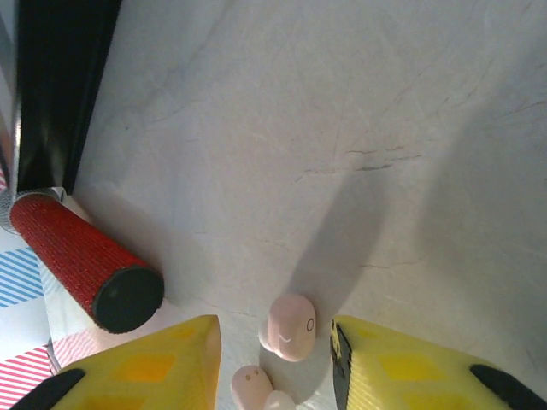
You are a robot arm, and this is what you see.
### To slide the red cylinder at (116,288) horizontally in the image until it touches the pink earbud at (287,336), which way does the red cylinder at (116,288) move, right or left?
right

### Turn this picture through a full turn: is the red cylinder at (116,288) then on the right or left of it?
left

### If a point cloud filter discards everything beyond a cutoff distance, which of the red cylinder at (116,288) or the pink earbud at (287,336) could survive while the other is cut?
the pink earbud

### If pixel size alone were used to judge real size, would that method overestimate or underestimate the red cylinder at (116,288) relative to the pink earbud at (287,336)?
underestimate

